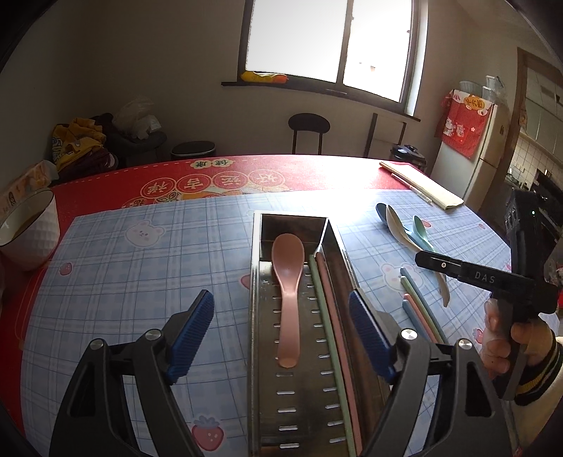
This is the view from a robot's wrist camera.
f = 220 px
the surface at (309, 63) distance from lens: 42.5 inches
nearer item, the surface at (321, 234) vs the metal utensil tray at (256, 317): The metal utensil tray at (256, 317)
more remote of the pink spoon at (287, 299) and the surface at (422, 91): The surface at (422, 91)
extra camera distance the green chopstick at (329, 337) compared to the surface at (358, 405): 2.1 inches
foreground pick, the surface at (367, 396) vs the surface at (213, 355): The surface at (367, 396)
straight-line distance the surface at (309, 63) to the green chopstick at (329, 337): 59.4 inches
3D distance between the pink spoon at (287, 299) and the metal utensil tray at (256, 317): 1.8 inches
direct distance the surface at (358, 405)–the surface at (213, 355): 5.1 inches
